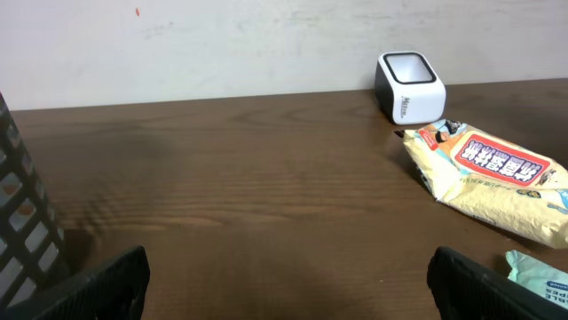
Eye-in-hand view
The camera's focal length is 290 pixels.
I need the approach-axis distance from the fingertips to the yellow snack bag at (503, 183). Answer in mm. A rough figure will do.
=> approx. 189 millimetres
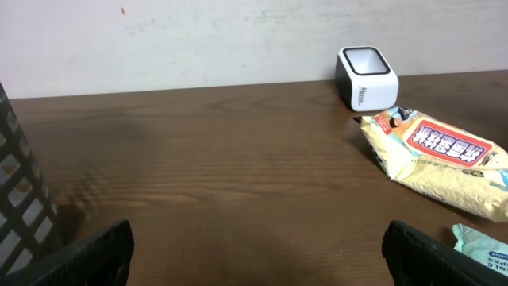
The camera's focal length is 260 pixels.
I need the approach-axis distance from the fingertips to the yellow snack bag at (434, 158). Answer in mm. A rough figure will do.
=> approx. 209 millimetres
